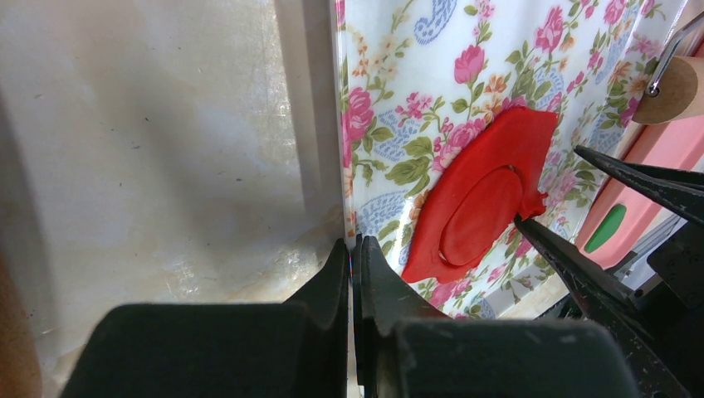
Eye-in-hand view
Measured from the camera, the floral tray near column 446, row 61 is 5in away.
